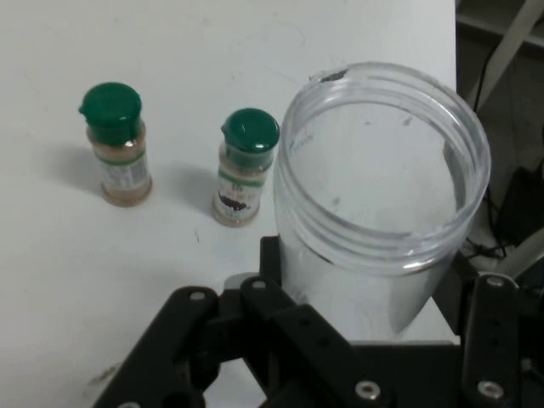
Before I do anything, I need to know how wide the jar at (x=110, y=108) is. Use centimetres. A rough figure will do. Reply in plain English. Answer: The real-world width of the jar at (x=110, y=108) is close to 3 cm.
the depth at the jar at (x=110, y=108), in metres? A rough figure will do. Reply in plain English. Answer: From the viewpoint of this photo, the jar at (x=110, y=108) is 0.32 m away.
